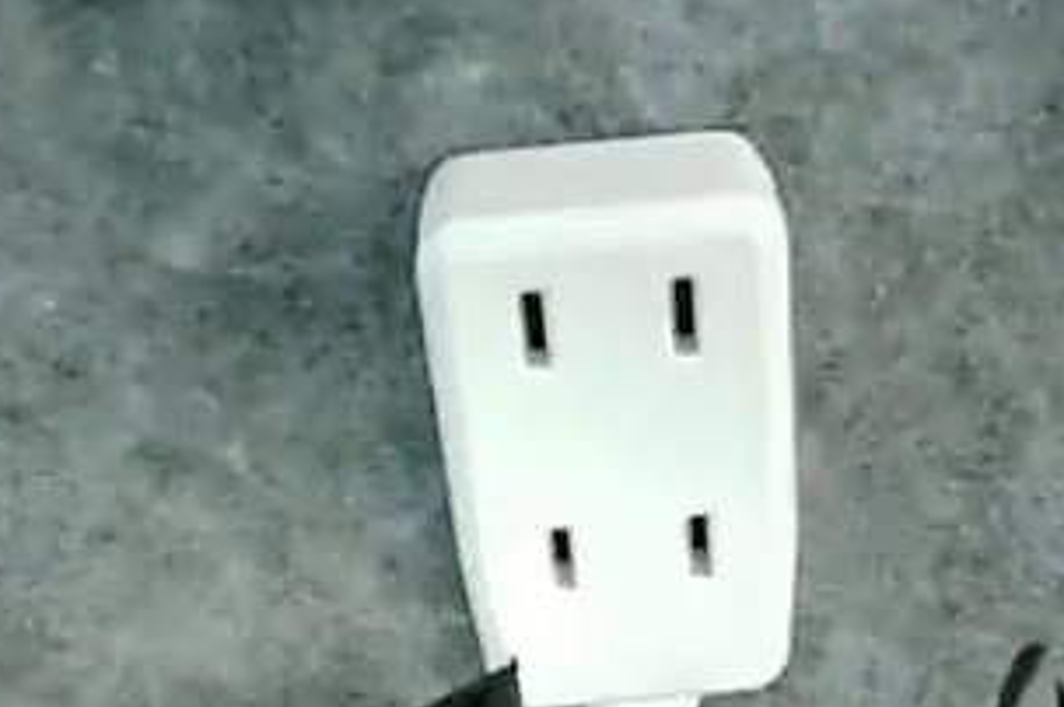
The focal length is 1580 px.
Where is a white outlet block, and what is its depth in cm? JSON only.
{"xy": [600, 425], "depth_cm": 13.3}
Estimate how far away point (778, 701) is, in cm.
16.8
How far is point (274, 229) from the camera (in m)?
0.142
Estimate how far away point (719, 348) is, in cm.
13.0
